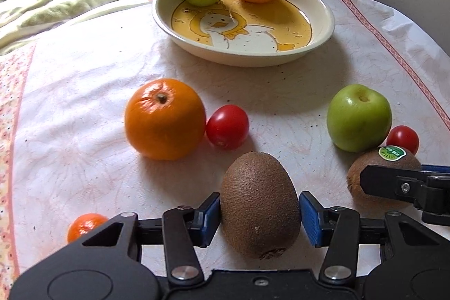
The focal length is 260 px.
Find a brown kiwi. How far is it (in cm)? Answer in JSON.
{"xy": [260, 209], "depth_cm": 12.5}
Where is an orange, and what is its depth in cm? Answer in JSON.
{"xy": [164, 112], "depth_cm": 15.1}
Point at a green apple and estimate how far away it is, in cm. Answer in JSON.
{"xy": [358, 112], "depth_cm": 17.2}
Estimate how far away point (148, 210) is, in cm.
15.8
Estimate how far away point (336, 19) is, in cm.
32.2
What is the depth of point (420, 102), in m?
0.266
